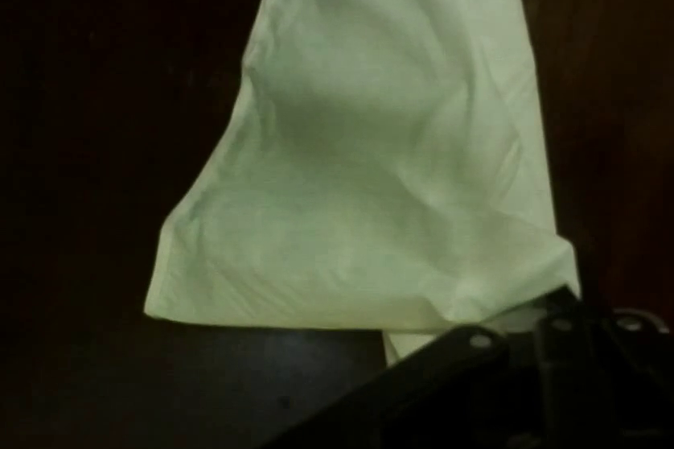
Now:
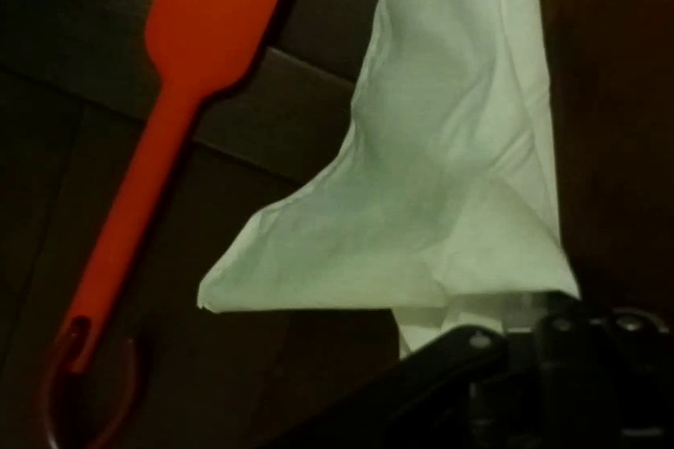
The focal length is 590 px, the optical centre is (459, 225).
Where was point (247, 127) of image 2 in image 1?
out of view
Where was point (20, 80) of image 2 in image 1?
out of view
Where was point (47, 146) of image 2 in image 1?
out of view
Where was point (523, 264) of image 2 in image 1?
moved
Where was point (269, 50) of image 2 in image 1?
out of view
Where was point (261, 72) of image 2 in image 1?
out of view
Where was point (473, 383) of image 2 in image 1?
on the gripper
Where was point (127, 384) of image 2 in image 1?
out of view
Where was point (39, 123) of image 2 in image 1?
out of view
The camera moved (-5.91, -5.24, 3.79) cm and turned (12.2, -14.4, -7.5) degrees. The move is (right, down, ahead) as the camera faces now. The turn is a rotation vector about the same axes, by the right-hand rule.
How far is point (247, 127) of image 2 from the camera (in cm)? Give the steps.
In image 1: out of view, so can't triangulate
Estimated depth ≈ 33.3 cm
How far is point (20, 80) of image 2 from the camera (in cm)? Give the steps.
In image 1: out of view, so can't triangulate
Estimated depth ≈ 31.2 cm
